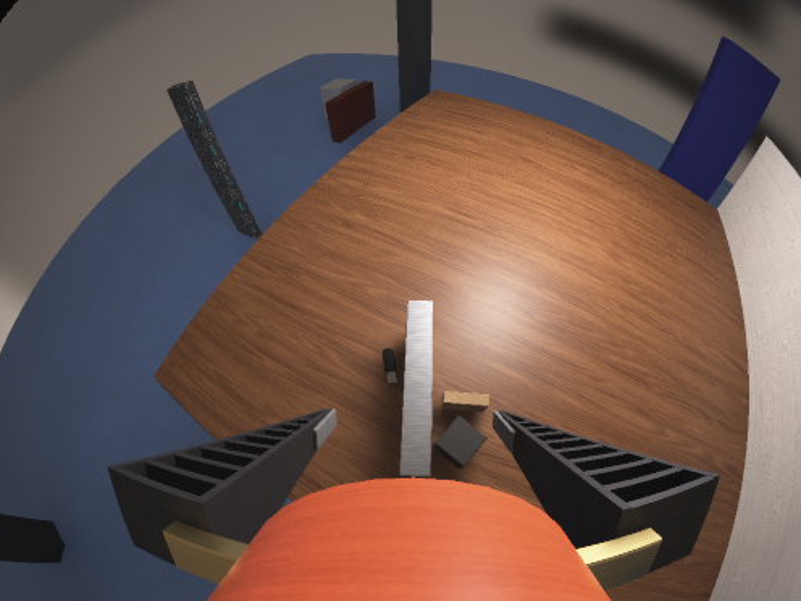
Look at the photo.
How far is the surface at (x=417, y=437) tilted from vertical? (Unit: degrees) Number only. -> 90
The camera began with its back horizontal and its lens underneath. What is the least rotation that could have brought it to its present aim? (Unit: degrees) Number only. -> 32
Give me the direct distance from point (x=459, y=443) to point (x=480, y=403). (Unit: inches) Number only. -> 2.3
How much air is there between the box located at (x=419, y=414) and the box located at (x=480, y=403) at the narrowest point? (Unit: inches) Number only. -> 0.6
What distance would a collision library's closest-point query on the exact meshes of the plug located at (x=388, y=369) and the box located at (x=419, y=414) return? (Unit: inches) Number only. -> 0.5
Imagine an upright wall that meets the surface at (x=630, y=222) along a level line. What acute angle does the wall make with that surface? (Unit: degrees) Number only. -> 90
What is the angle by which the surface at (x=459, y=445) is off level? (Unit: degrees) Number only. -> 0
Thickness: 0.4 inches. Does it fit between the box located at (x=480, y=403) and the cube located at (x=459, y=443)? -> Yes.
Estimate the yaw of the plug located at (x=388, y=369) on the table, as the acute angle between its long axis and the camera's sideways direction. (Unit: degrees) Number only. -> 82
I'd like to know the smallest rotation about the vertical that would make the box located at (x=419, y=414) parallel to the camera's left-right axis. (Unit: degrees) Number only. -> 87
